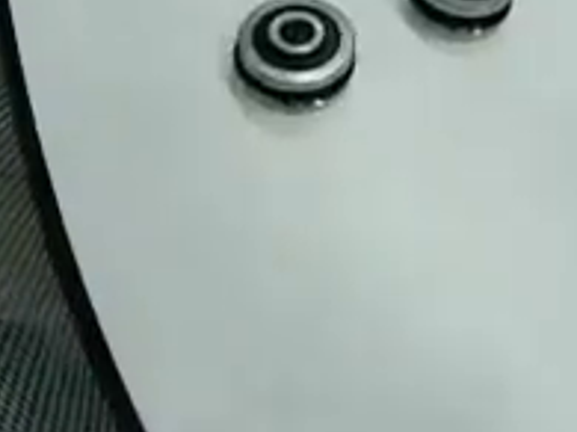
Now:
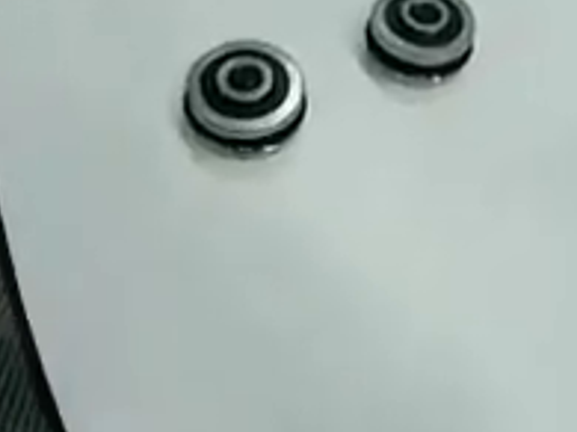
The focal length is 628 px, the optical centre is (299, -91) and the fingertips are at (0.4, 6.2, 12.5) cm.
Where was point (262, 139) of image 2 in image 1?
[313, 93]
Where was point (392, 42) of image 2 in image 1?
out of view
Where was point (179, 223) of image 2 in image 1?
[233, 179]
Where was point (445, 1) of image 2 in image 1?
out of view
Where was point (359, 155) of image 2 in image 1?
[406, 111]
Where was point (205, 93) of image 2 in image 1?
[257, 46]
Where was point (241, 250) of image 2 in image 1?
[297, 203]
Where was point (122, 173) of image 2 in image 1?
[176, 128]
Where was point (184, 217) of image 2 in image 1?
[239, 173]
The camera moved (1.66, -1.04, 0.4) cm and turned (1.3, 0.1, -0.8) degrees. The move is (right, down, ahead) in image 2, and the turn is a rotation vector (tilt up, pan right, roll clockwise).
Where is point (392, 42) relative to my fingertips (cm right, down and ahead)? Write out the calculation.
Match in image 1: out of view, so can't triangulate
Depth by eye ≈ 22.9 cm
Right of the camera ≈ 3.5 cm
Down from the camera ≈ 5.0 cm
Offset = (right, down, depth) − fingertips = (3.5, 5.0, 22.9) − (0.4, 6.2, 12.5) = (3.1, -1.2, 10.4) cm
Between the fingers? no
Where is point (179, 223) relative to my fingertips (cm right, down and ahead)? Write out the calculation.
Match in image 1: (233, 179)
Lens distortion: too large to triangulate
Depth by eye ≈ 18.4 cm
Right of the camera ≈ -3.9 cm
Down from the camera ≈ 10.3 cm
Offset = (right, down, depth) − fingertips = (-3.9, 10.3, 18.4) − (0.4, 6.2, 12.5) = (-4.3, 4.1, 5.9) cm
Between the fingers? no
